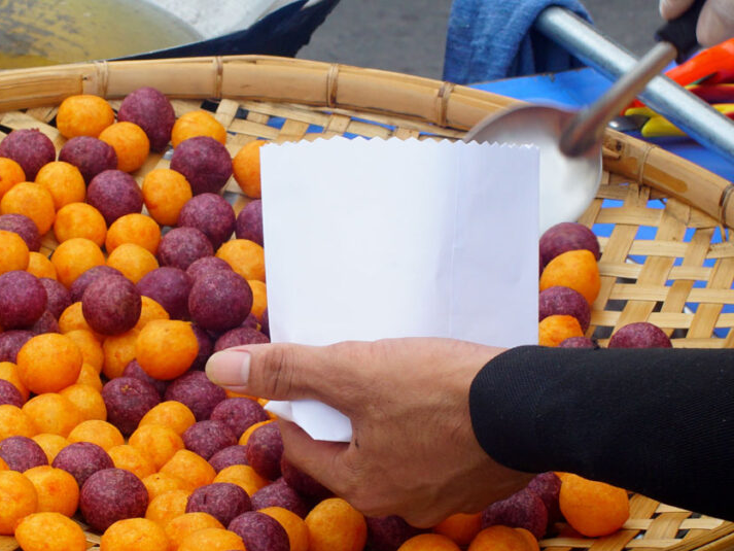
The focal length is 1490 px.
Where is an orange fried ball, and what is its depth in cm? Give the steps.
Pixel: (593, 506)
Endpoints: (558, 491), (627, 519)
Apparent span = sqrt((627 - 558)^2 + (519 - 491)^2) = 74 px
Physical span: about 3.4 cm
Depth = focal length * physical span / apparent span = 1490 * 3.4 / 74 = 68.5 cm
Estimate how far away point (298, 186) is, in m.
0.64
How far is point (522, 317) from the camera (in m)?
0.65
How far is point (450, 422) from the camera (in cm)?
60.0
